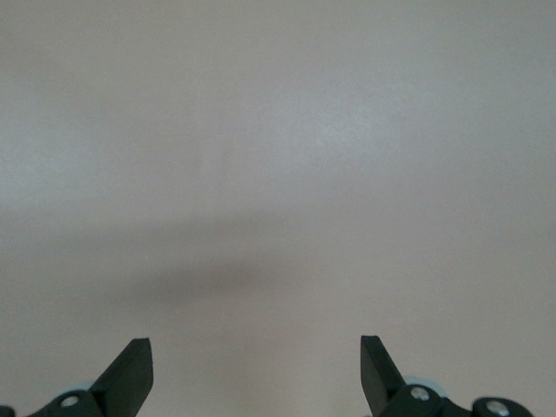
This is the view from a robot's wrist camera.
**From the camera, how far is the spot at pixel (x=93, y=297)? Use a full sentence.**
Looking through the camera, the spot at pixel (x=93, y=297) is about 24.6 inches away.

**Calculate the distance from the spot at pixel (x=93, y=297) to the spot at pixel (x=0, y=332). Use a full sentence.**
The spot at pixel (x=93, y=297) and the spot at pixel (x=0, y=332) sit about 7.4 inches from each other.

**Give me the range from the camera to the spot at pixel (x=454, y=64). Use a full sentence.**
The camera's distance to the spot at pixel (x=454, y=64) comes out to 22.5 inches.

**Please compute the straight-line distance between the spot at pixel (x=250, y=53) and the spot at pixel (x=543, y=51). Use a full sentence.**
The spot at pixel (x=543, y=51) lies at a distance from the spot at pixel (x=250, y=53) of about 18.6 inches.

